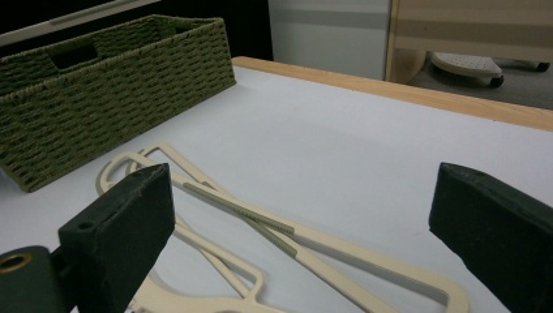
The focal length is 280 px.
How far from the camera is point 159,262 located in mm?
258

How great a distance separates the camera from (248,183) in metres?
0.33

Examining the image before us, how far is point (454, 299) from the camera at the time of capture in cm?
19.9

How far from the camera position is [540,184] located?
10.56 inches

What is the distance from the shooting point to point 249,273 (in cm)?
23.8

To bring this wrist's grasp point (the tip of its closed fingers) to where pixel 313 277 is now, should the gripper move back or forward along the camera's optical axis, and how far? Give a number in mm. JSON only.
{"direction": "forward", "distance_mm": 115}

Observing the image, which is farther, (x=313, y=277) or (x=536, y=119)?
(x=536, y=119)

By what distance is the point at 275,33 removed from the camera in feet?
5.76

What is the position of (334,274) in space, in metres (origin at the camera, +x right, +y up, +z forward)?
(0.047, -0.094, 0.226)

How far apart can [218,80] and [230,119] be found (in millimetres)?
117

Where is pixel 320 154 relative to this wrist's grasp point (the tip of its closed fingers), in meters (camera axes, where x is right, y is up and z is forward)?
(0.046, 0.009, 0.239)

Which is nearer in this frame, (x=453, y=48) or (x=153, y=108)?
(x=153, y=108)

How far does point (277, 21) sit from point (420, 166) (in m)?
1.63

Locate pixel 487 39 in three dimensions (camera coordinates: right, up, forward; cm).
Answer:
(87.9, 48.5, 117.0)

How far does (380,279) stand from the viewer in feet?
0.72

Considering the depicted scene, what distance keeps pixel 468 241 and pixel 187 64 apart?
1.565ft

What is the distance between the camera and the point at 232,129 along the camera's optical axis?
427 millimetres

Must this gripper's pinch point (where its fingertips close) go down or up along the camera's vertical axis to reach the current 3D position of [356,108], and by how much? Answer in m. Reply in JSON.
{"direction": "up", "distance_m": 0.077}

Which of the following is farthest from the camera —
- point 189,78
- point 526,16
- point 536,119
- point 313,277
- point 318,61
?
point 318,61

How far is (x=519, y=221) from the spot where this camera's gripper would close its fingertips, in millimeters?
68

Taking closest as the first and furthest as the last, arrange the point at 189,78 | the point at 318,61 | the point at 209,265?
the point at 209,265, the point at 189,78, the point at 318,61

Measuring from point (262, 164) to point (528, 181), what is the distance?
273mm

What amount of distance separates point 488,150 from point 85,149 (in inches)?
20.22

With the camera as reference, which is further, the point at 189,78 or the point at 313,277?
the point at 189,78

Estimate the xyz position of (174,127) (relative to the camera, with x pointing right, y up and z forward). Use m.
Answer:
(-0.165, 0.047, 0.458)

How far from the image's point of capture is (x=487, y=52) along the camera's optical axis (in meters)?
1.19

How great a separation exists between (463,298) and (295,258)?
125 mm
